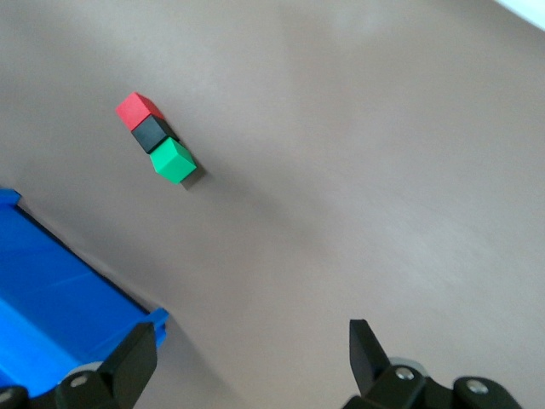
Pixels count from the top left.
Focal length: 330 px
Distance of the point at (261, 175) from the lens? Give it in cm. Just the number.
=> 40.6
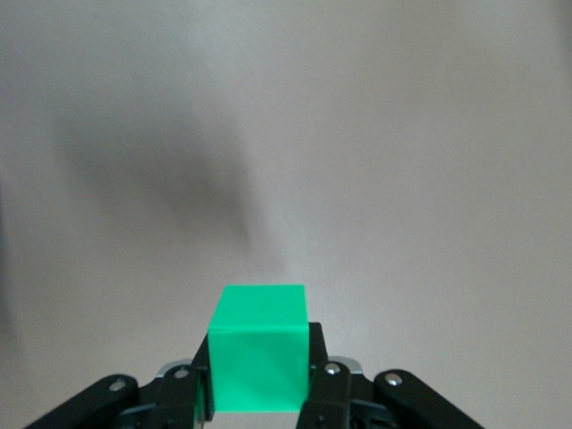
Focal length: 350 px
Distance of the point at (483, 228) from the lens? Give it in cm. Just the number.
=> 31.1
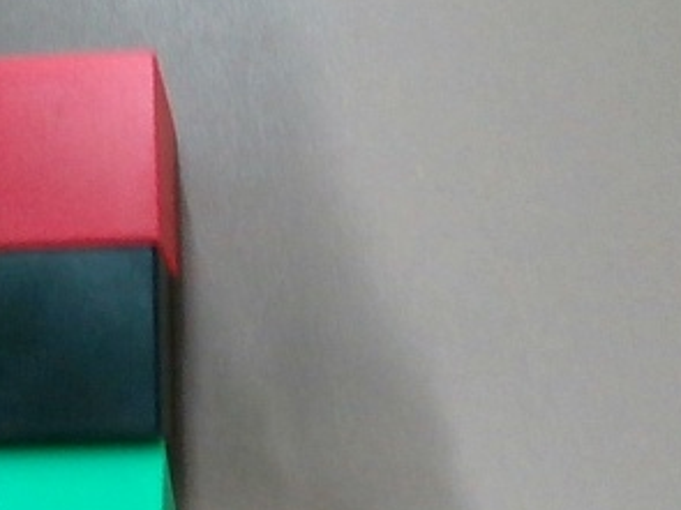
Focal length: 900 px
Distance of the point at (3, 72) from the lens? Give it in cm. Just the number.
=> 15.9
